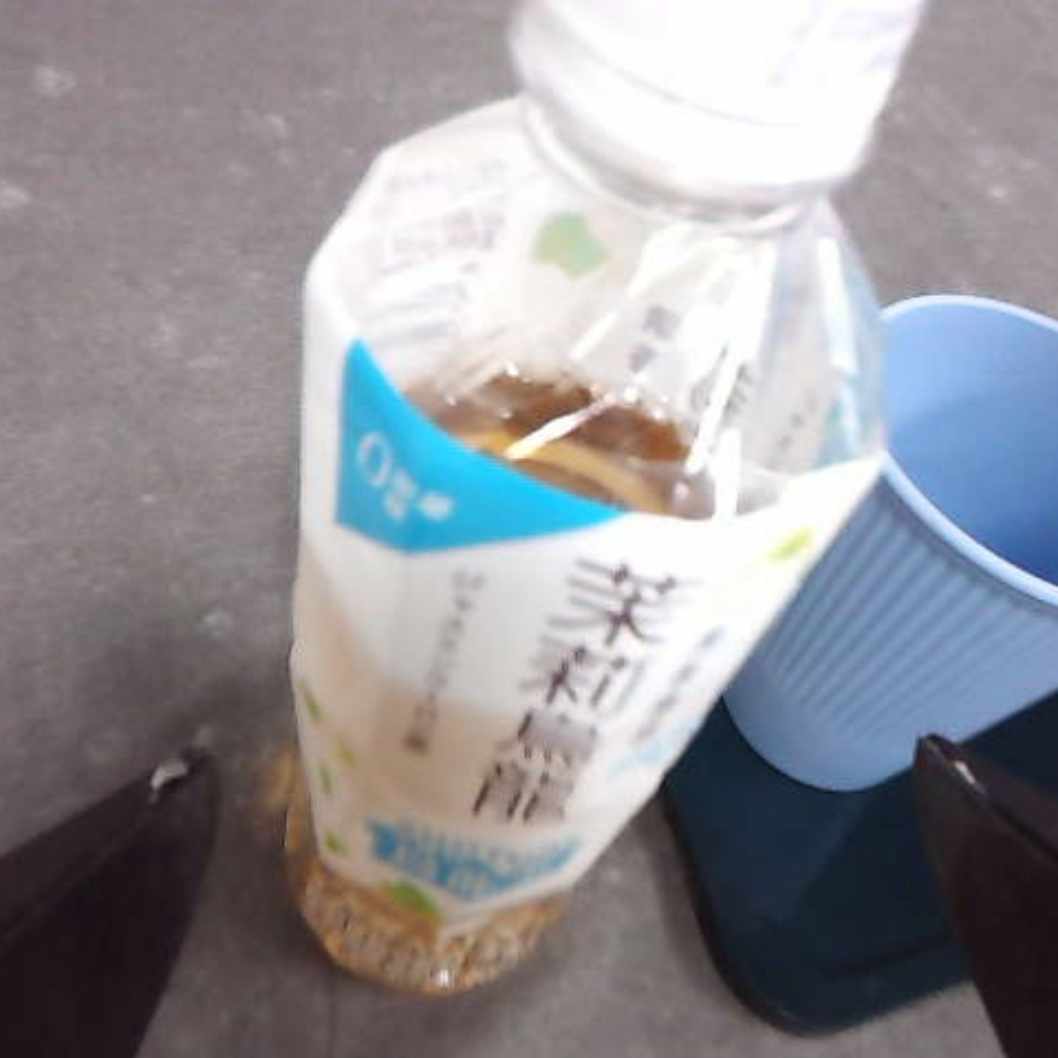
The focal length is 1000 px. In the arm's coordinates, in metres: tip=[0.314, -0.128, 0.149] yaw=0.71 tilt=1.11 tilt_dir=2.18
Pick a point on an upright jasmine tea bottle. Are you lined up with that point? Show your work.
Upright jasmine tea bottle: at (554, 664)
Spot straight below the gripper: (577, 771)
Offset right in the picture ≈ -0.007 m
Offset up in the picture ≈ -0.002 m
Picture right, in the arm's axes = (cos(yaw), sin(yaw)) = (cos(0.71), sin(0.71)) = (0.758, 0.652)
Picture up, in the arm's axes = (-sin(yaw), cos(yaw)) = (-0.652, 0.758)
Move = offset right * picture right + offset up * picture up = -0.007 * (0.758, 0.652) + (-0.002) * (-0.652, 0.758) = (-0.004, -0.006) m
New position = tip + move = (0.314, -0.128) + (-0.004, -0.006) = (0.310, -0.134) m
Length of the move = sqrt((-0.004)^2 + (-0.006)^2) = 0.007 m
Lined up (within 0.02 m)? 0.007 < 0.02, so yes
